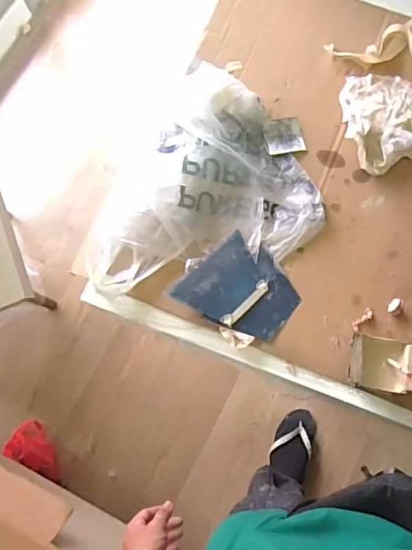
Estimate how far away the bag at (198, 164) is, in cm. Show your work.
Endpoints: (259, 100), (94, 287)
Physical size ≈ 37.3 cm
Size in pixels = √((259 − 94)² + (287 − 100)²) = 249 px
Focal length ≈ 480 px
Depth = focal length × physical size ÷ size in pixels = 480 × 37.3 ÷ 249 = 71.9 cm
